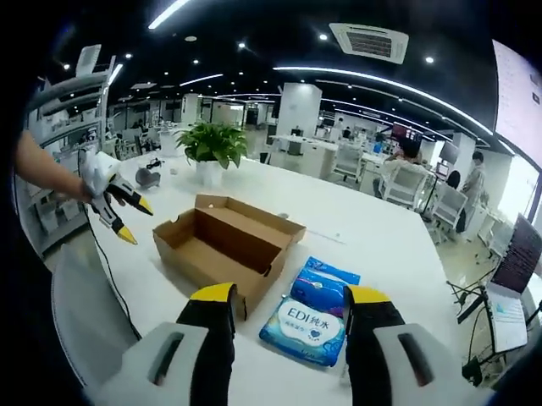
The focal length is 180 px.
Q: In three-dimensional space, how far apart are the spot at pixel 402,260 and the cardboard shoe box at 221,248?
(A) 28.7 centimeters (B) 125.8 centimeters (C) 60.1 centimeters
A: (C) 60.1 centimeters
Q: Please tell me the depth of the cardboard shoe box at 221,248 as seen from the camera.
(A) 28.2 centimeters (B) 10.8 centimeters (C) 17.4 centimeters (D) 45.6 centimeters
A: (D) 45.6 centimeters
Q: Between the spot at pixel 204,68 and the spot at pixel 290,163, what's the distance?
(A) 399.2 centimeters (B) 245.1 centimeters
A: (A) 399.2 centimeters
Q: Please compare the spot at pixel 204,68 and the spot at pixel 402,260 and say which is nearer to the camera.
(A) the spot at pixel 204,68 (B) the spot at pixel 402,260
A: (B) the spot at pixel 402,260
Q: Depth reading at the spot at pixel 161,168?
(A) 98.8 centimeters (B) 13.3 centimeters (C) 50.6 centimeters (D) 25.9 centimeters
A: (A) 98.8 centimeters
